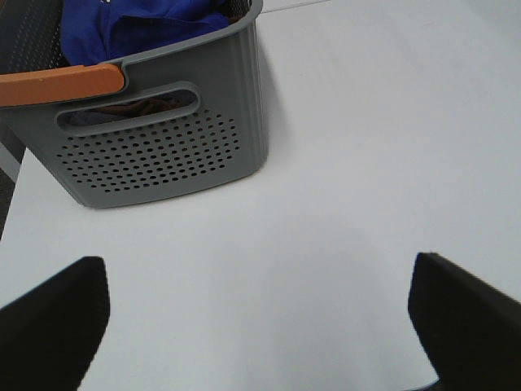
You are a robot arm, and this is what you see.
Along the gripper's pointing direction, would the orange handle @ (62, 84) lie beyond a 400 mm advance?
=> no
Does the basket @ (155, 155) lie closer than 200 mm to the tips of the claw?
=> no
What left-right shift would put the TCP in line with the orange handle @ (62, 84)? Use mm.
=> Close to 143 mm left.
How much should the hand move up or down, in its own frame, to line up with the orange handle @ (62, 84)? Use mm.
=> Estimate: 31 mm up.
